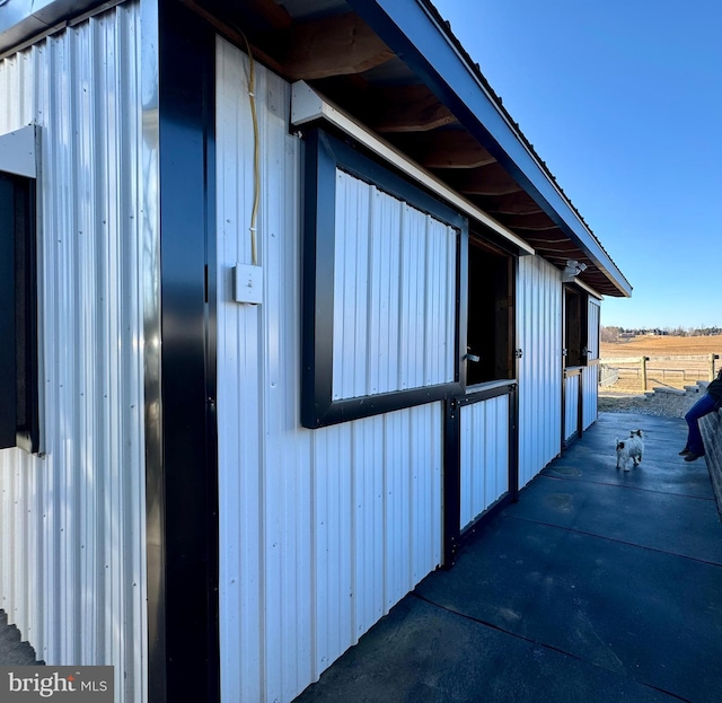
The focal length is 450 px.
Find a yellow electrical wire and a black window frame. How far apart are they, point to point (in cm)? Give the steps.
Yellow electrical wire: pixel (254, 149), depth ≈ 184.4 cm
Black window frame: pixel (324, 281), depth ≈ 202.4 cm
Difference in the image plane ≈ 57.5 cm
Depth difference = 202.4 − 184.4 = 18.0 cm
Straight-line distance = √(difference in the image plane² + depth difference²) = √(57.5² + 18.0²) = 60.3 cm
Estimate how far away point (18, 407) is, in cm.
200.9
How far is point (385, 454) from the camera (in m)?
2.47
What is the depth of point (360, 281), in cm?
225.4
